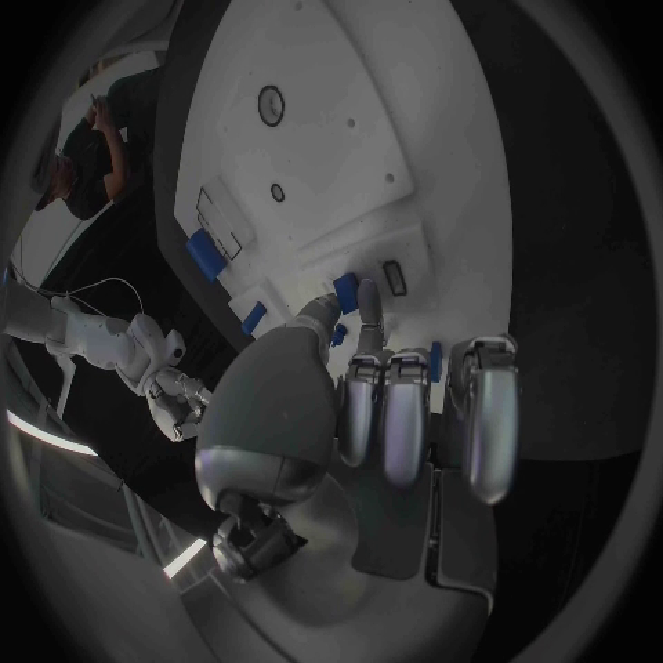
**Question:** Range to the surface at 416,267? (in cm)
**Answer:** 10.9

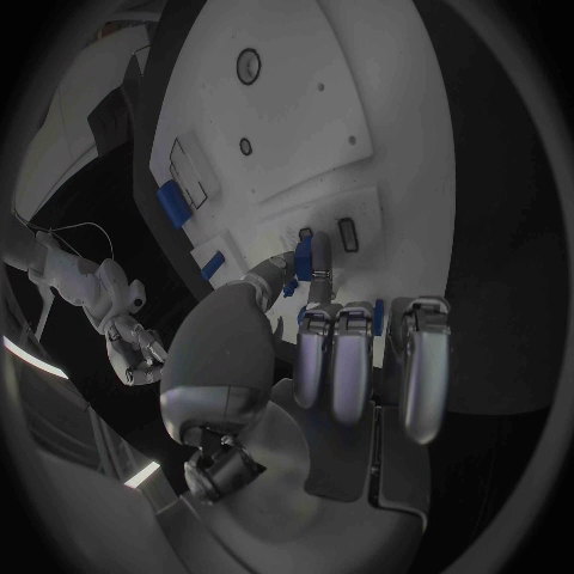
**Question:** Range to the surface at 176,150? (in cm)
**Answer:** 13.2

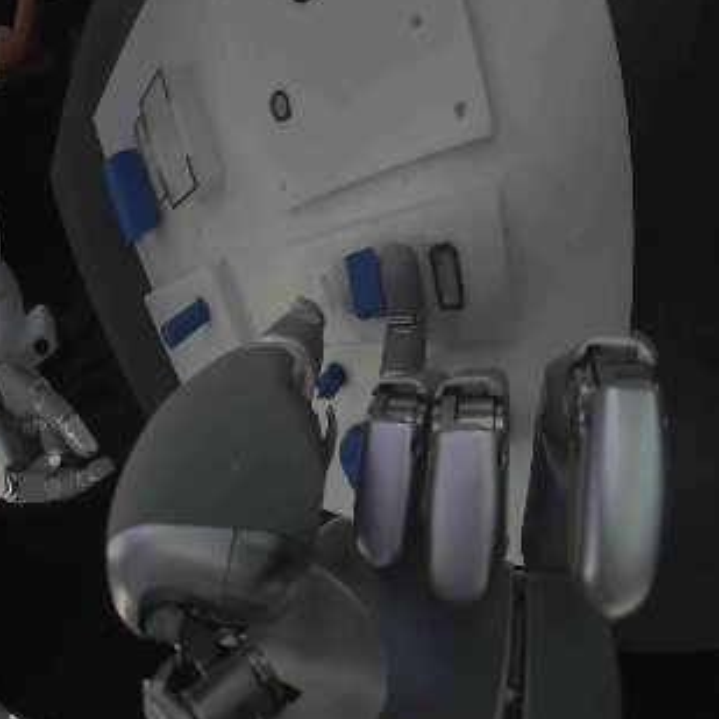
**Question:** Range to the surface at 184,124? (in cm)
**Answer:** 15.0

